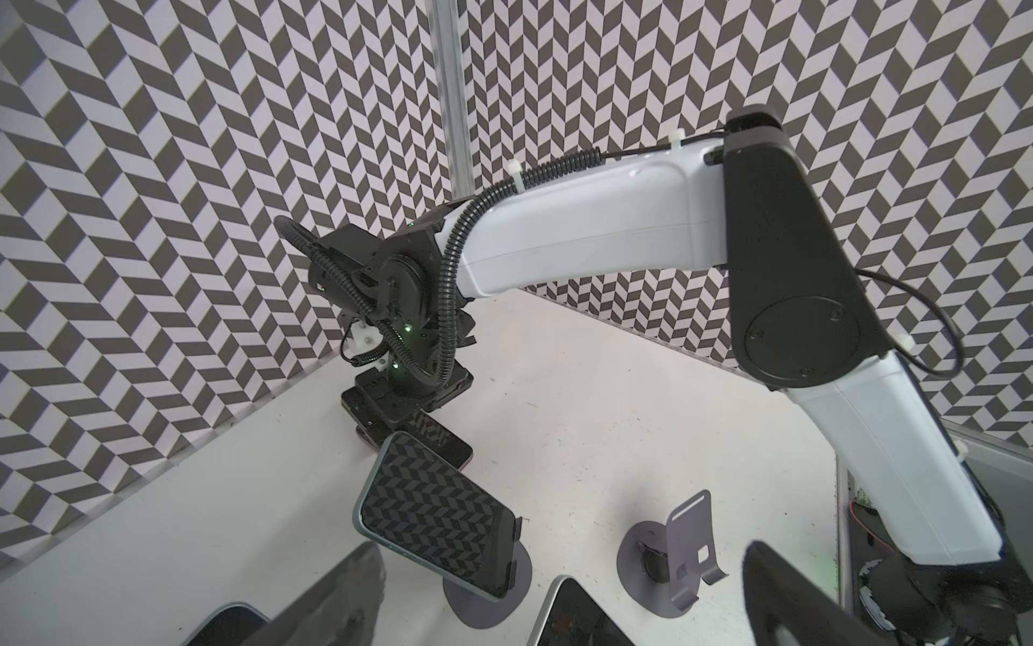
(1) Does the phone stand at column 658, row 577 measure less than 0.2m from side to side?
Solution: Yep.
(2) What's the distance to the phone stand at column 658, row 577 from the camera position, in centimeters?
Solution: Roughly 36cm.
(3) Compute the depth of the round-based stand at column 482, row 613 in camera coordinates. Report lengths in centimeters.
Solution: Depth: 34cm.
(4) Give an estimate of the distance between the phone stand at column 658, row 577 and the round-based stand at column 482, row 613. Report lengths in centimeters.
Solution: About 17cm.
